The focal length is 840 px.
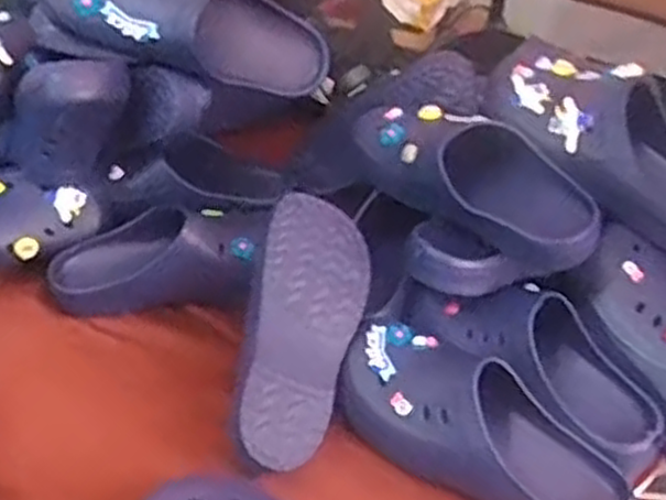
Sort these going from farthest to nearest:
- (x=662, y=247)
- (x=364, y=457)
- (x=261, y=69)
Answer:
(x=261, y=69) > (x=662, y=247) > (x=364, y=457)

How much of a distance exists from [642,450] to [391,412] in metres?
0.228

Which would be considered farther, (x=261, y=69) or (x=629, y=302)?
(x=261, y=69)

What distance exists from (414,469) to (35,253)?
1.569ft

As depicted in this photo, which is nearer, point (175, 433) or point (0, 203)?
point (175, 433)

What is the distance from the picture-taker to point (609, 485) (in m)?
0.734

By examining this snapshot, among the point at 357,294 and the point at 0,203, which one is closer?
the point at 357,294

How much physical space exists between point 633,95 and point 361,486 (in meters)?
0.477

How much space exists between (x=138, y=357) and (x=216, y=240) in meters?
0.148

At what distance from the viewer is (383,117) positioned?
898 millimetres

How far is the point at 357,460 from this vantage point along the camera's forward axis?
775mm

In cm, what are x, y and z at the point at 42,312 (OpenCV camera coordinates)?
(-32.1, 6.9, 91.4)

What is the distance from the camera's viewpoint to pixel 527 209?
78.7 cm

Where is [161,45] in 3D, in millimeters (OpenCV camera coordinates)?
(-177, -211, 858)

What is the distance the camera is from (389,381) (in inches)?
30.73

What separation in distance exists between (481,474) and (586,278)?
0.760 ft

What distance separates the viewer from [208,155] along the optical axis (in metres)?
1.049

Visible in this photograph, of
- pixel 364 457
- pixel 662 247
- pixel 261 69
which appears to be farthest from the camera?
pixel 261 69

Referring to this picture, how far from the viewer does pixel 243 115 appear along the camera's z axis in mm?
1076

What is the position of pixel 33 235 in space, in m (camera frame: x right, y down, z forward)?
(-0.336, -0.017, 0.929)

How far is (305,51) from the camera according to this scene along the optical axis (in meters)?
0.932

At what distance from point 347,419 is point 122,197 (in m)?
0.393

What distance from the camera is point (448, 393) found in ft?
2.468
